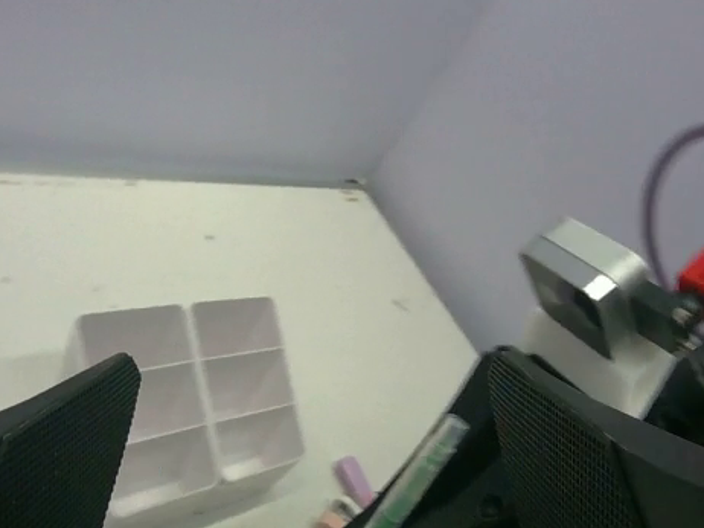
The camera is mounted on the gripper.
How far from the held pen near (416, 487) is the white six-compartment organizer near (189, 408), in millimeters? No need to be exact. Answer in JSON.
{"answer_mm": 339}
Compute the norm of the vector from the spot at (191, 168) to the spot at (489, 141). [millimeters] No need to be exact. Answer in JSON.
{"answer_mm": 464}
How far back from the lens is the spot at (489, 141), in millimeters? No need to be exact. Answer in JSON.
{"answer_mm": 955}
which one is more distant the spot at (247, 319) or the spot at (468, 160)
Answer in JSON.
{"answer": "spot at (468, 160)"}
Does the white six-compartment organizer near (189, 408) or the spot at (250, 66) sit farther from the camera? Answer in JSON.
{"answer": "spot at (250, 66)"}
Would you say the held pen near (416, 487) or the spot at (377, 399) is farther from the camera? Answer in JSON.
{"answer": "spot at (377, 399)"}
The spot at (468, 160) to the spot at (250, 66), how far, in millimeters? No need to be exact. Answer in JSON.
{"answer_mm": 386}
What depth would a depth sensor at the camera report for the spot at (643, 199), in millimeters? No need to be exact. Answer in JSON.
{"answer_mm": 780}
